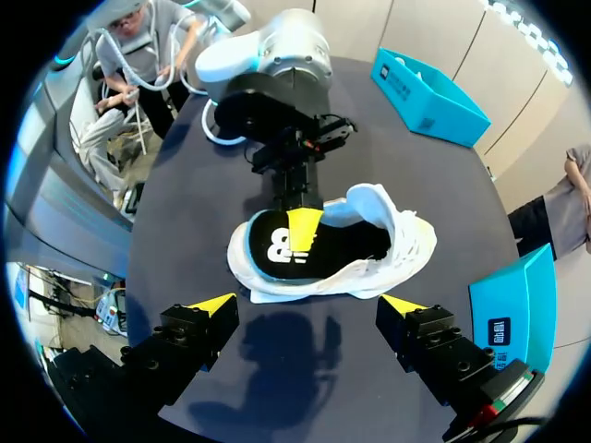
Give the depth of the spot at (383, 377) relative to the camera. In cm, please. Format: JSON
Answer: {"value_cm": 21.1}
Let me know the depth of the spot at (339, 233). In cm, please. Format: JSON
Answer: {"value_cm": 18.6}
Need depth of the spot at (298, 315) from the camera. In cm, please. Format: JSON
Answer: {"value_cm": 24.3}
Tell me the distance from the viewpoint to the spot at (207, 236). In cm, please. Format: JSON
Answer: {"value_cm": 27.3}
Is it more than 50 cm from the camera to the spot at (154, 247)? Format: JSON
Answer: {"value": false}
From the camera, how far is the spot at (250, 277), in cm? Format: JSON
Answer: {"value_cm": 16.7}
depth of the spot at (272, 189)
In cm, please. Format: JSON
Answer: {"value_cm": 31.4}
